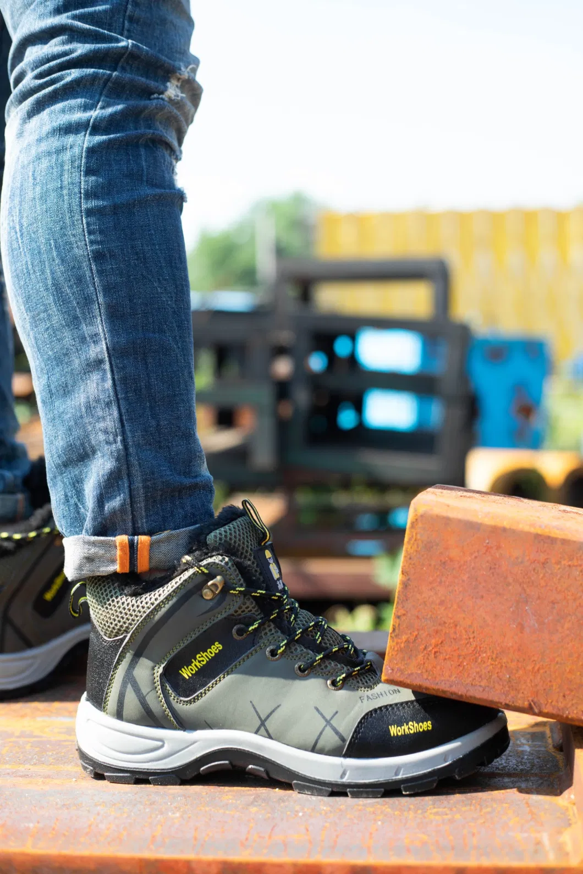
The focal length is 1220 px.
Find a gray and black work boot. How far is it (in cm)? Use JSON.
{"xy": [254, 684], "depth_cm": 85.7}
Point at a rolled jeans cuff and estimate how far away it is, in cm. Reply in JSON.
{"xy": [124, 553], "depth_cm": 84.1}
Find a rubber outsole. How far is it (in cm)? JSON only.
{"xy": [298, 779], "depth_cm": 84.1}
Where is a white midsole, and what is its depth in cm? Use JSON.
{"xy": [219, 740], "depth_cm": 85.4}
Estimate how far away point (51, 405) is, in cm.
85.4
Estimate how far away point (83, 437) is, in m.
0.840
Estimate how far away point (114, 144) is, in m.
0.834
